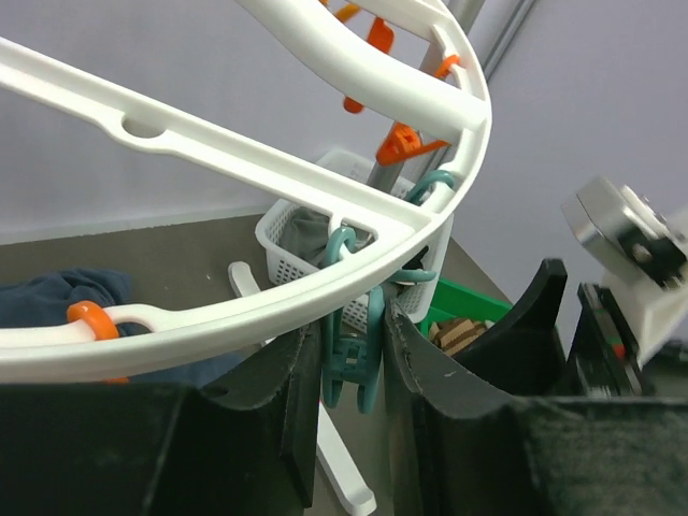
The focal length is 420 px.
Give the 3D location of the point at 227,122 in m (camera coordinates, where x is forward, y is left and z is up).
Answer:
(0.634, 0.185, 0.207)

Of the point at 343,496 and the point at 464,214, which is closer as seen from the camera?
the point at 343,496

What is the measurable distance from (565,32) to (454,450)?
2.871 ft

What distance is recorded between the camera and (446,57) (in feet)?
0.68

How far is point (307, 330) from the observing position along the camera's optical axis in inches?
4.55

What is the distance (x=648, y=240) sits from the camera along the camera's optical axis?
162mm

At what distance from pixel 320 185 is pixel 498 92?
839mm

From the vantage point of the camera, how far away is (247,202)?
0.77 meters

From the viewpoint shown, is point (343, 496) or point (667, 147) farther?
point (667, 147)

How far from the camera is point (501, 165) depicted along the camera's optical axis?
0.86 metres

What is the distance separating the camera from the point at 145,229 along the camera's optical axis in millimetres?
646

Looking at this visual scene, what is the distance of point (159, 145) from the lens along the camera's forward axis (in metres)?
0.12

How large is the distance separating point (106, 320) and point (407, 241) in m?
0.08

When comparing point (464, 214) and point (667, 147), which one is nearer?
point (667, 147)

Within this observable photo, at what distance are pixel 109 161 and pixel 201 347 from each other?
587 mm

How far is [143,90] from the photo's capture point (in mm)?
535

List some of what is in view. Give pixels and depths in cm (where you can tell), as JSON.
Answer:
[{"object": "teal plastic clip", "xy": [350, 371], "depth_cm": 13.0}, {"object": "round white plastic hanger", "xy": [215, 319]}]

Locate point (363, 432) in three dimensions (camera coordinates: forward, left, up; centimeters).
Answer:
(53.4, -1.8, -22.2)
